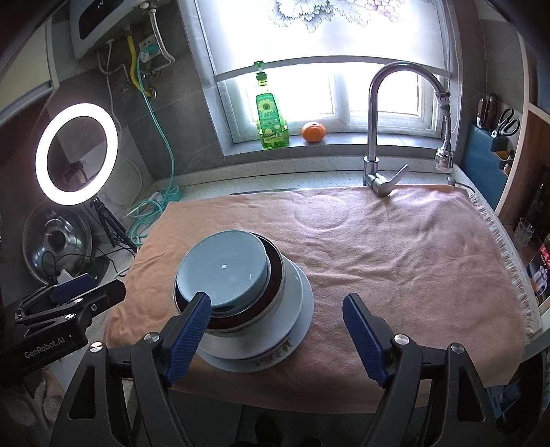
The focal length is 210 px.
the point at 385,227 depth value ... 15.1in
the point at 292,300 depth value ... 10.3in
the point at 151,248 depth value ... 18.6in
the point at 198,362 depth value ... 10.6in
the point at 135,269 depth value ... 17.0in
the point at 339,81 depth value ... 20.7in
